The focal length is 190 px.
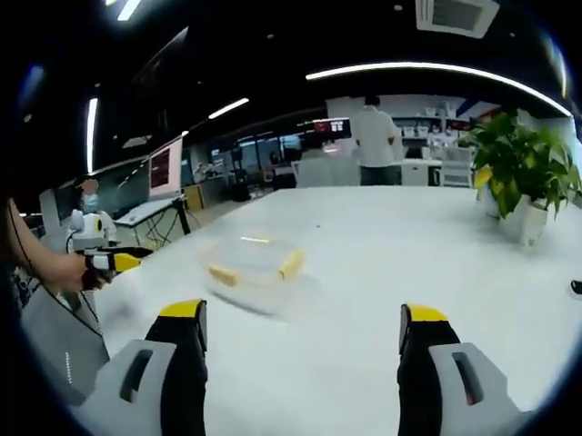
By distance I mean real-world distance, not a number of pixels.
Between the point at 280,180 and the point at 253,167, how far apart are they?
3.146 ft

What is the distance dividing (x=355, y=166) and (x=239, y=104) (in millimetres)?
4143

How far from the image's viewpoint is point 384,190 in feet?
2.912

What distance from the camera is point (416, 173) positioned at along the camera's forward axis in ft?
7.722

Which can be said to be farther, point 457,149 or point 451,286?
point 457,149

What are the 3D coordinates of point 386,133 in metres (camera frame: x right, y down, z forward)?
(1.084, -1.095, 2.041)

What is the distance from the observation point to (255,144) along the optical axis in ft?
16.401

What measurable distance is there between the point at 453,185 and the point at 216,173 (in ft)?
18.089

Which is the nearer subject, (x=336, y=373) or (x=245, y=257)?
(x=336, y=373)

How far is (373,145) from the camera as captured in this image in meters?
2.136

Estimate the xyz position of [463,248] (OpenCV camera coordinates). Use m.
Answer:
(0.362, 0.060, 0.307)

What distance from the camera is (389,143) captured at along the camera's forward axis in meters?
2.107

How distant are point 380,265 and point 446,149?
105.82 inches

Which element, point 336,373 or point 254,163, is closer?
point 336,373

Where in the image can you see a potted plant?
(518, 181)

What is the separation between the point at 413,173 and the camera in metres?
2.370

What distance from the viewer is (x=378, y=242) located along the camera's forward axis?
0.413 metres

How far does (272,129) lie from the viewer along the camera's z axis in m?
5.001
